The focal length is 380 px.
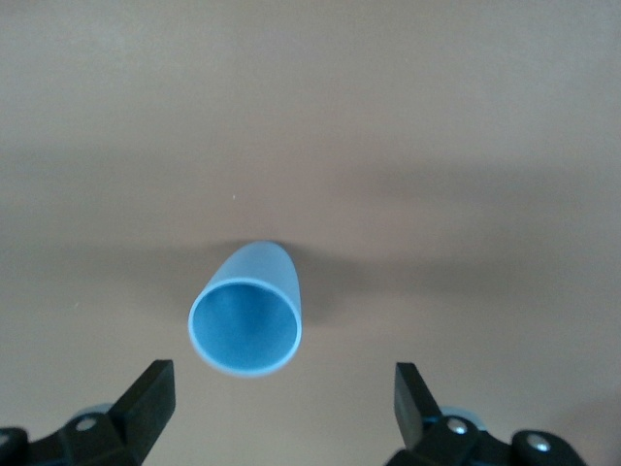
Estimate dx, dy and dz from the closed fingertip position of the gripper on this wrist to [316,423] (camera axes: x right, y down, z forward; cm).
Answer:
(1.5, 15.4, 25.9)

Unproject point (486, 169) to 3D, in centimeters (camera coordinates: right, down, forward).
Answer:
(15.0, -5.6, 32.4)

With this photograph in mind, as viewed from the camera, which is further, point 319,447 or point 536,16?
point 319,447

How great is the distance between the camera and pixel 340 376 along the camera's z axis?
399 mm

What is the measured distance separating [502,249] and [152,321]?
34.9 centimetres

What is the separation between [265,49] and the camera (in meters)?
0.294

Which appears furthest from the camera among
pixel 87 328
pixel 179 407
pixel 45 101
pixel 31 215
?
pixel 179 407

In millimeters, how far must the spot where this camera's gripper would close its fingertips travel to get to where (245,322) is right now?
168

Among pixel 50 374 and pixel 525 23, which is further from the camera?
pixel 50 374

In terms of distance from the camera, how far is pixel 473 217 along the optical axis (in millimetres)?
339

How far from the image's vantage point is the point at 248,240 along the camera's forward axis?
349 millimetres

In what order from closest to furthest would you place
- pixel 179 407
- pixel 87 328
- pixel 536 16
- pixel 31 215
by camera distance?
pixel 536 16, pixel 31 215, pixel 87 328, pixel 179 407

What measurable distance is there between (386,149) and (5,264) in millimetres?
376

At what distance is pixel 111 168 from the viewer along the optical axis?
32.7 centimetres

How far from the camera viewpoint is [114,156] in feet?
1.062

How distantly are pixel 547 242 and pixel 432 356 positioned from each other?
0.520 ft

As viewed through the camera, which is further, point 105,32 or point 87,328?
point 87,328

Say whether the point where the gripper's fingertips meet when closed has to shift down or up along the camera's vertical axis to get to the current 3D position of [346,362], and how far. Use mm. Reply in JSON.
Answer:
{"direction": "down", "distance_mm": 75}

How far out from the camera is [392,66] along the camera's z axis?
297mm

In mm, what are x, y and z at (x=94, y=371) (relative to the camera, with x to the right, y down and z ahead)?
(-236, 148, 402)

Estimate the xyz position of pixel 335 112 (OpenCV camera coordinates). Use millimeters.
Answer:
(18, -101, 310)

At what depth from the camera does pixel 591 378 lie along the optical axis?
39.7 cm

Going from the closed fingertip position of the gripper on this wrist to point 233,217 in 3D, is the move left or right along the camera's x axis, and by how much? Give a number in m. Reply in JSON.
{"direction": "left", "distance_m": 0.061}

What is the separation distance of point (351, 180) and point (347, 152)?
0.078 ft

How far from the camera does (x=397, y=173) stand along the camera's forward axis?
0.326 meters

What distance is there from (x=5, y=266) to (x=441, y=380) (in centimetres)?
45.5

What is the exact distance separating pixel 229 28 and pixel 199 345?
241 millimetres
